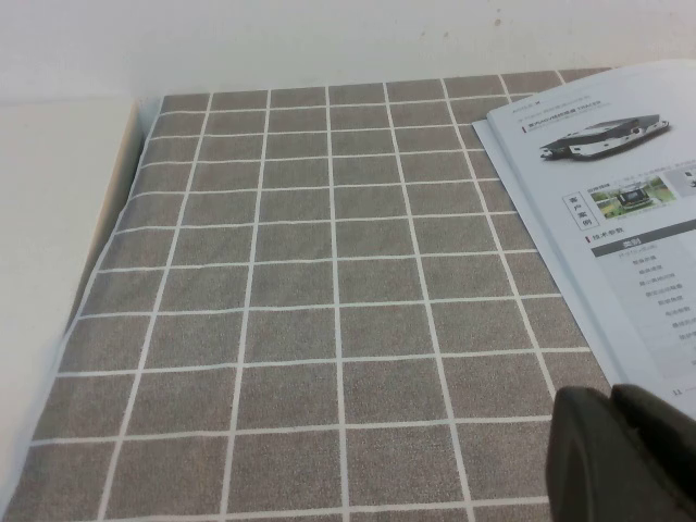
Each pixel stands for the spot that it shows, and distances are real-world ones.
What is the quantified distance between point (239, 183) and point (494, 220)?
0.575 ft

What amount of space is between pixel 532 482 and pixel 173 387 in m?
0.169

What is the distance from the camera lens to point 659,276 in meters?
0.351

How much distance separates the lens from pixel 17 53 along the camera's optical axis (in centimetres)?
53.5

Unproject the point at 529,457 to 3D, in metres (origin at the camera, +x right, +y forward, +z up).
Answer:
(0.079, 0.282, -0.080)

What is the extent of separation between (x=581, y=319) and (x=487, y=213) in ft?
0.338

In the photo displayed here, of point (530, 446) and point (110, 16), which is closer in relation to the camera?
point (530, 446)

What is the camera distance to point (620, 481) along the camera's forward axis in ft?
0.264

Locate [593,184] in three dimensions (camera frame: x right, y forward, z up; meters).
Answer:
(0.158, 0.419, 0.054)

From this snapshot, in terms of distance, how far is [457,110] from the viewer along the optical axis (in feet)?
1.740

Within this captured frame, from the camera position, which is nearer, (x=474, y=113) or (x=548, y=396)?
(x=548, y=396)

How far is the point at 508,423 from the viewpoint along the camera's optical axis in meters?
0.296

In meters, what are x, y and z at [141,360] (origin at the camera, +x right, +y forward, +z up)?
(-0.101, 0.332, -0.046)

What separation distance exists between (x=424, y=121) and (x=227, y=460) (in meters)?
0.328

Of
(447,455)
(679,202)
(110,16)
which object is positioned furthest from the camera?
(110,16)

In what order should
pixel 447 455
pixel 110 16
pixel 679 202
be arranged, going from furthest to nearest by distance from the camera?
pixel 110 16
pixel 679 202
pixel 447 455

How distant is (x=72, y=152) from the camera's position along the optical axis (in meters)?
0.497

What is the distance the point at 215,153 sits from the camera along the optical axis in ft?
1.607

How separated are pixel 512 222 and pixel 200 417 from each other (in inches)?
8.82

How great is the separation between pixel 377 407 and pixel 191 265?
15.0 cm

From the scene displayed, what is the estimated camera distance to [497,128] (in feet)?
1.637

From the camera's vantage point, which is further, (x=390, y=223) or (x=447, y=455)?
(x=390, y=223)

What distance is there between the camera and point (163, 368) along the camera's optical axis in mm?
327
